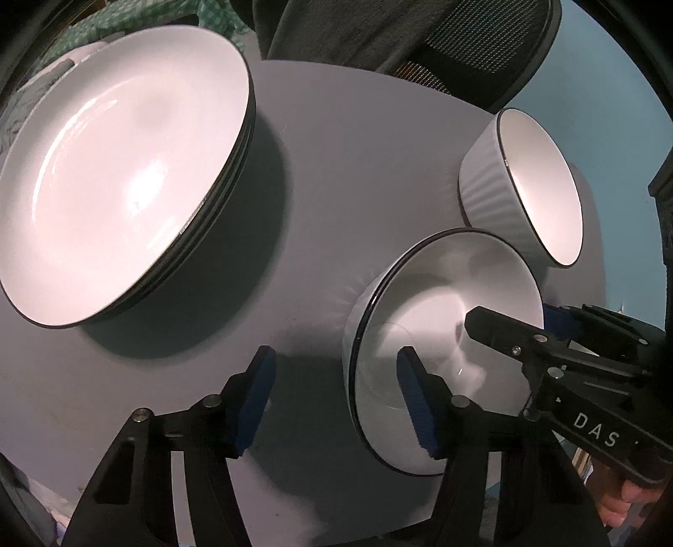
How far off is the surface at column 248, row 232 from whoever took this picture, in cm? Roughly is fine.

Approx. 14 cm

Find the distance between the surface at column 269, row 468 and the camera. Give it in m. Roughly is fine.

Approx. 0.14 m

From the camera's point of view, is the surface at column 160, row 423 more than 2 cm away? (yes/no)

Yes

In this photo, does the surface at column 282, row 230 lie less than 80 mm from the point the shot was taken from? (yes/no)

No

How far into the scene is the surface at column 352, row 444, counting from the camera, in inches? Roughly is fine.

Approx. 6 in

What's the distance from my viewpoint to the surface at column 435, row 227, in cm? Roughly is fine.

Approx. 17 cm

